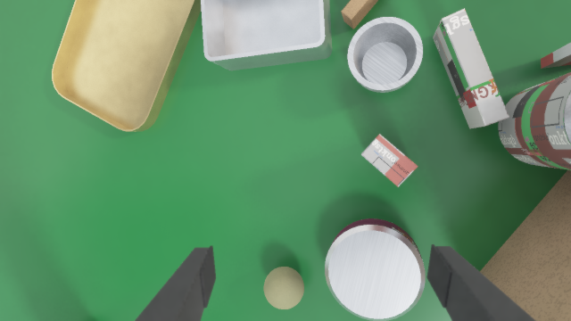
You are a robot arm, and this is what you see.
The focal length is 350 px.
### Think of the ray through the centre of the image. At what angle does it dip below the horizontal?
74°

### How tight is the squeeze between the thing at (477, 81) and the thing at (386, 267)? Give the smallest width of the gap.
10.6 cm

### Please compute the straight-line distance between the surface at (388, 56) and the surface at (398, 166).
11.7 cm

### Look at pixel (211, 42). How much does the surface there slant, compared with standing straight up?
1°

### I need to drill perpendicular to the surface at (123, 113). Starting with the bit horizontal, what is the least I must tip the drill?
90°

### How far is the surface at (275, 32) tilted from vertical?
90°

